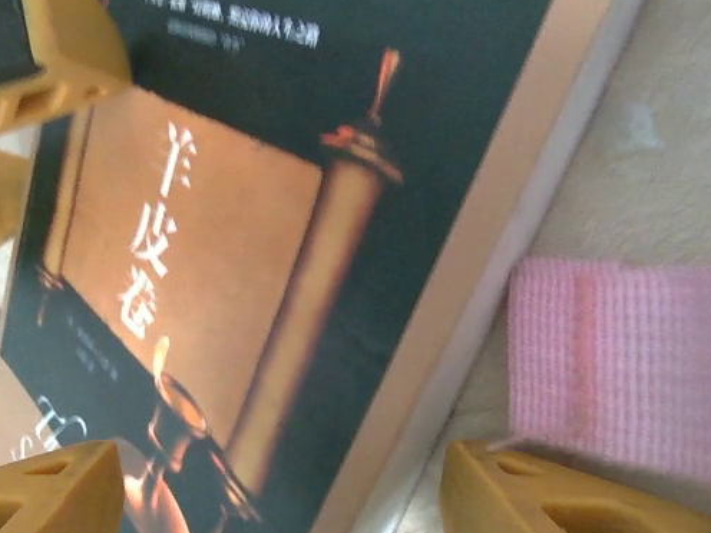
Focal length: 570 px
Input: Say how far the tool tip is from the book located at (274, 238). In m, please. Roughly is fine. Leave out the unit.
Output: 0.04
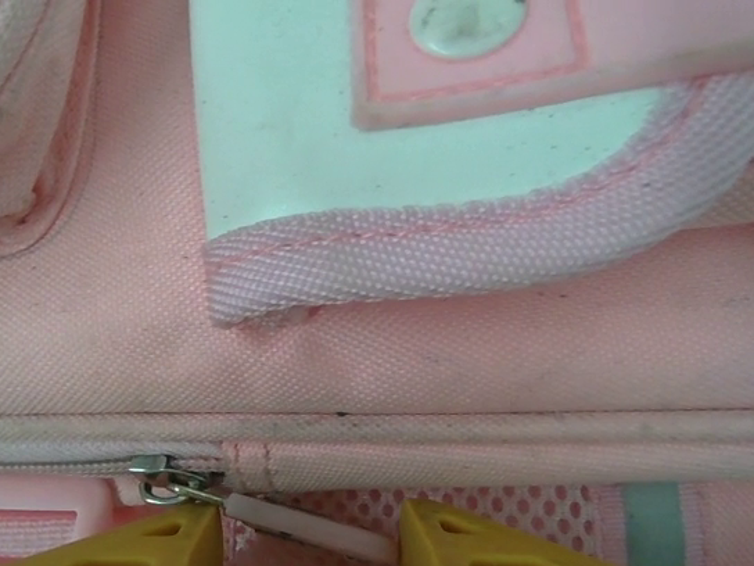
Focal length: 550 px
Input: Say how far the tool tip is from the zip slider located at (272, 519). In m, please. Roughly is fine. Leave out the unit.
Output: 0.01
